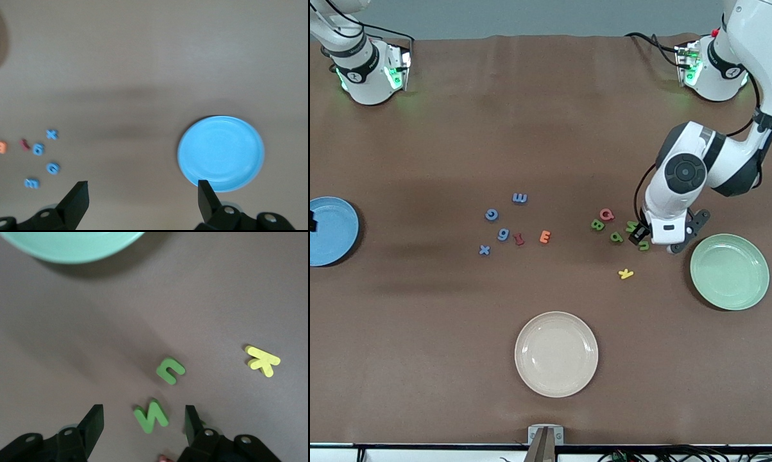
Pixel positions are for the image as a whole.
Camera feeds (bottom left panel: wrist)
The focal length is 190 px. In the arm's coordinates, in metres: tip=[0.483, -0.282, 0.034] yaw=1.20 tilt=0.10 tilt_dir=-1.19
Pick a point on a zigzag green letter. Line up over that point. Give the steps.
Zigzag green letter: at (150, 414)
Going straight down, the gripper lands at: (149, 397)
Offset right in the picture ≈ 0.002 m
Offset up in the picture ≈ -0.019 m
Picture right, in the arm's axes = (cos(yaw), sin(yaw)) = (cos(1.20), sin(1.20)) = (0.362, 0.932)
Picture up, in the arm's axes = (-sin(yaw), cos(yaw)) = (-0.932, 0.362)
Move = offset right × picture right + offset up × picture up = 0.002 × (0.362, 0.932) + (-0.019) × (-0.932, 0.362) = (0.018, -0.005) m
New position = tip + move = (0.483, -0.282) + (0.018, -0.005) = (0.501, -0.287) m
Distance to move = √(0.018² + (-0.005)²) = 0.019 m
Already lined up (within 0.02 m)? 0.019 < 0.02, so yes
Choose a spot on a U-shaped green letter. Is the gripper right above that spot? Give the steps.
U-shaped green letter: at (166, 363)
Going straight down, the gripper lands at: (149, 397)
Offset right in the picture ≈ 0.020 m
Offset up in the picture ≈ 0.041 m
Picture right, in the arm's axes = (cos(yaw), sin(yaw)) = (cos(1.20), sin(1.20)) = (0.362, 0.932)
Picture up, in the arm's axes = (-sin(yaw), cos(yaw)) = (-0.932, 0.362)
Move = offset right × picture right + offset up × picture up = 0.020 × (0.362, 0.932) + 0.041 × (-0.932, 0.362) = (-0.031, 0.033) m
New position = tip + move = (0.483, -0.282) + (-0.031, 0.033) = (0.452, -0.249) m
Distance to move = √((-0.031)² + 0.033²) = 0.045 m
Lined up (within 0.02 m)? 0.045 ≥ 0.02, so no
